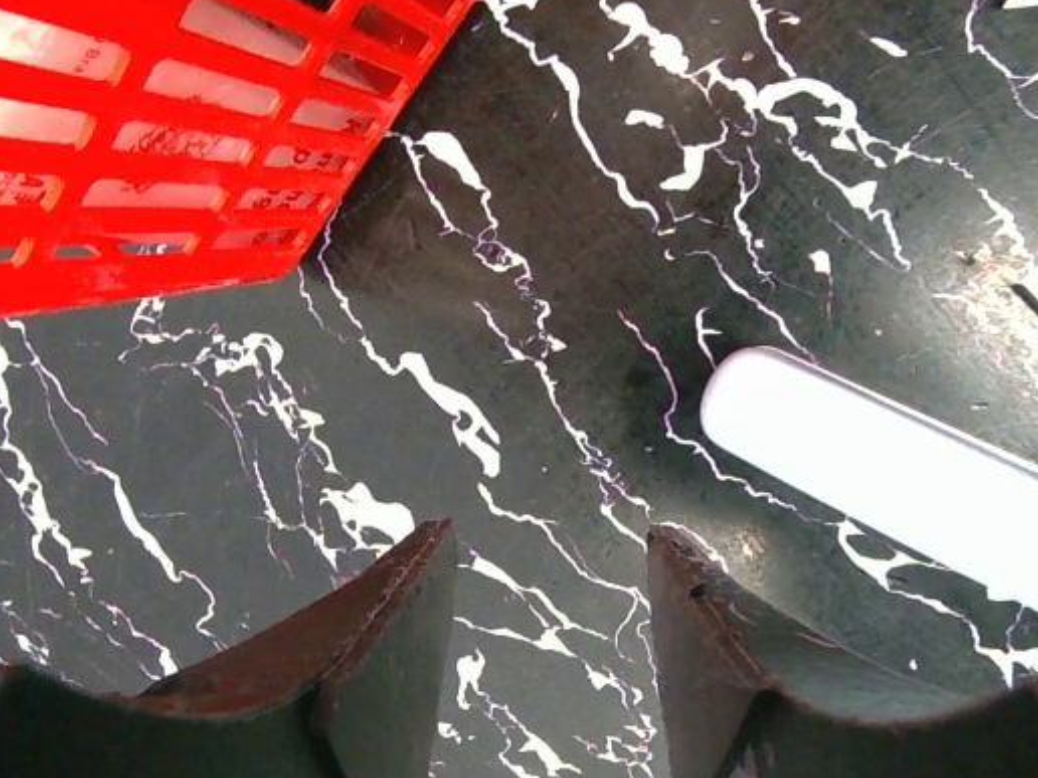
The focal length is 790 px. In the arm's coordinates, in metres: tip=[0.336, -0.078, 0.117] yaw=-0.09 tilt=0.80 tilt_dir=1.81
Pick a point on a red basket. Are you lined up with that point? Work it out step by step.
Red basket: at (149, 137)
Spot straight below the gripper: (656, 462)
Gap right in the image ≈ -0.093 m
Gap up in the image ≈ 0.080 m
Image right, in the arm's axes = (cos(yaw), sin(yaw)) = (cos(-0.09), sin(-0.09)) = (0.996, -0.090)
Image up, in the arm's axes = (-sin(yaw), cos(yaw)) = (0.090, 0.996)
Move = gap right · image right + gap up · image up = -0.093 · (0.996, -0.090) + 0.080 · (0.090, 0.996) = (-0.085, 0.088) m
Target = tip + move = (0.336, -0.078) + (-0.085, 0.088) = (0.251, 0.010) m
Length of the move = √((-0.085)² + 0.088²) = 0.122 m
Lined up (within 0.02 m)? 0.122 ≥ 0.02, so no
